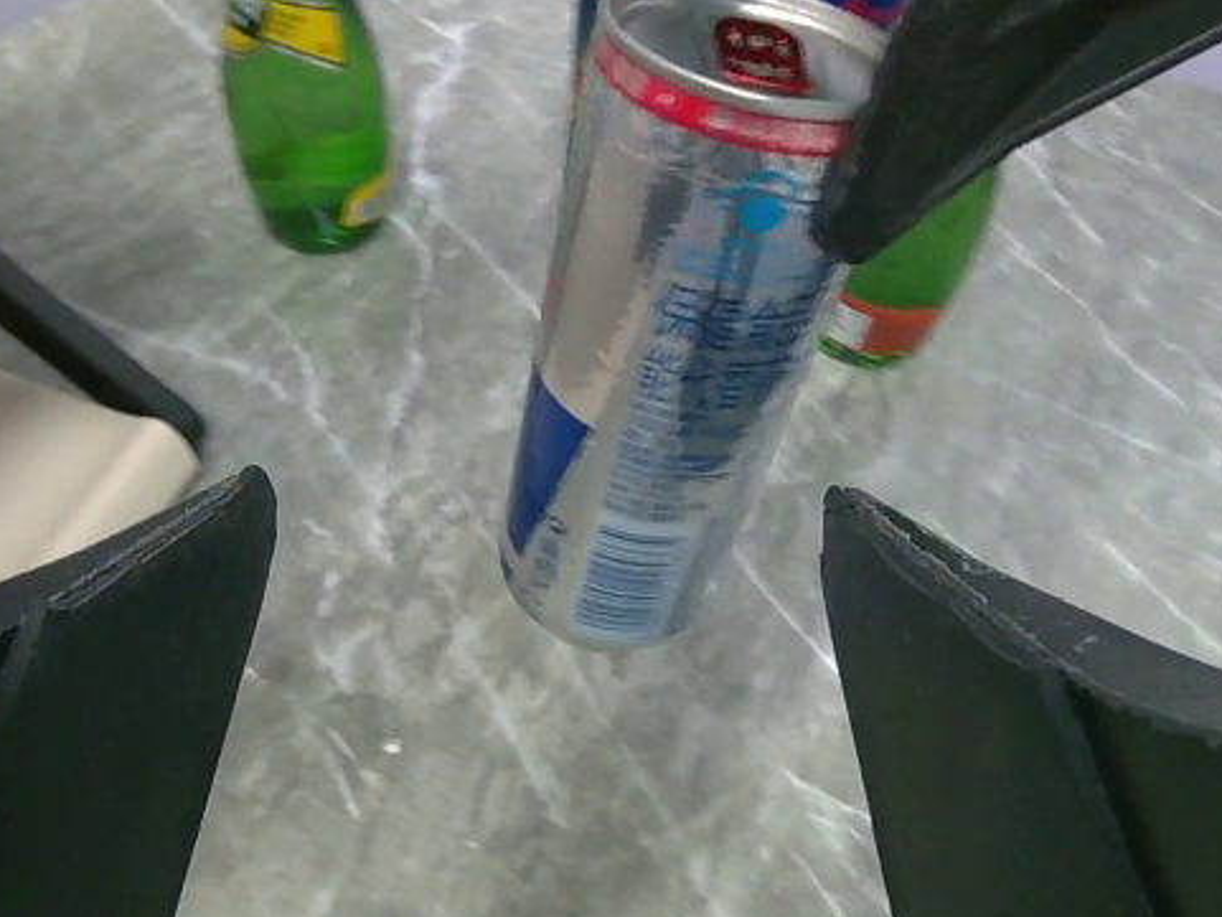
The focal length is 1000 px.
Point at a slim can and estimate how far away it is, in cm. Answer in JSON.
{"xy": [692, 285], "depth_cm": 15.7}
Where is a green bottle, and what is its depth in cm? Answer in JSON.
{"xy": [301, 57], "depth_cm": 38.1}
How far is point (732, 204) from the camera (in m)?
0.148
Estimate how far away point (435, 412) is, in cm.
40.4
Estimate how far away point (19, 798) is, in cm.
8.4
